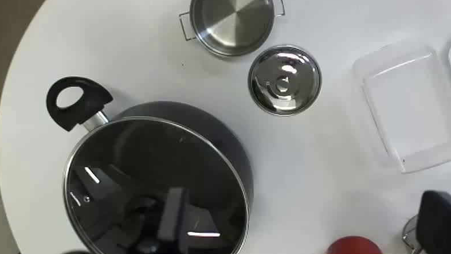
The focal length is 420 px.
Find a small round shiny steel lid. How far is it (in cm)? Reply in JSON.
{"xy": [284, 77], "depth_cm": 54.5}
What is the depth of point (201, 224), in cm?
65.6
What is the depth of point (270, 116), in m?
0.576
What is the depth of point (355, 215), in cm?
60.8
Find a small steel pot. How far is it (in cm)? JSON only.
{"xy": [231, 14], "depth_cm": 52.9}
